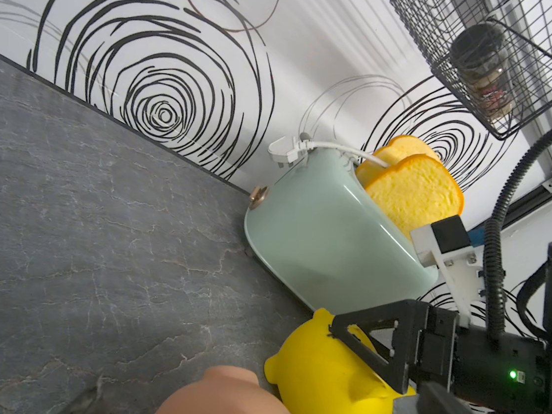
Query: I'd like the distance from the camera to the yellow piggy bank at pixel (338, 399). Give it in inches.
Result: 11.1 inches
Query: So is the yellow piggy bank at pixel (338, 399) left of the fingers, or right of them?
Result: Right
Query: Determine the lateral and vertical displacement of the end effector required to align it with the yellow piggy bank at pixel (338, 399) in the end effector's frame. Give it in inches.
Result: Right by 2.6 inches, down by 6.9 inches
